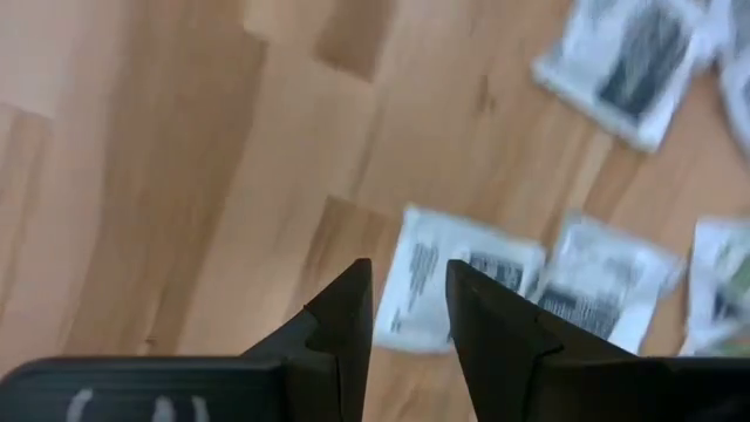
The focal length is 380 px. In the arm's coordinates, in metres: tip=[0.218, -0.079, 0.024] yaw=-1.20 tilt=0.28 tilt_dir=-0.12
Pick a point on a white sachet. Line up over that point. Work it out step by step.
White sachet: at (424, 295)
Spot straight below the gripper: (397, 261)
Error right in the picture: about 0.010 m
Error up in the picture: about -0.013 m
Picture right, in the arm's axes = (cos(yaw), sin(yaw)) = (cos(-1.20), sin(-1.20)) = (0.362, -0.932)
Picture up, in the arm's axes = (-sin(yaw), cos(yaw)) = (0.932, 0.362)
Move = error right * picture right + error up * picture up = 0.010 * (0.362, -0.932) + (-0.013) * (0.932, 0.362) = (-0.008, -0.014) m
New position = tip + move = (0.218, -0.079) + (-0.008, -0.014) = (0.210, -0.093) m
Distance to move = sqrt((-0.008)^2 + (-0.014)^2) = 0.016 m
Lined up before the move (within 0.02 m)? 0.016 < 0.02, so yes
